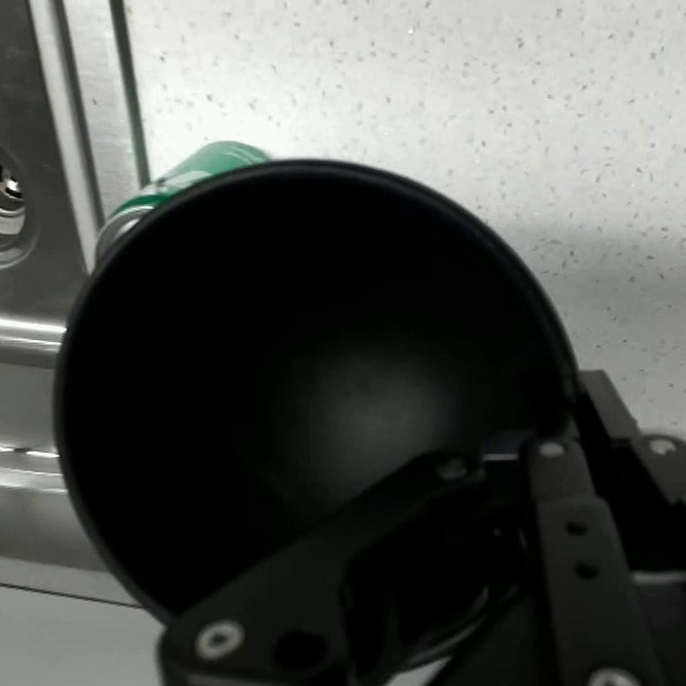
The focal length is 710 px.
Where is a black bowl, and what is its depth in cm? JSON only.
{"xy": [317, 336], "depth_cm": 21.1}
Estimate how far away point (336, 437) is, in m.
0.22
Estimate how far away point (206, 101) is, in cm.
35.2
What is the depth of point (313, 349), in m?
0.21
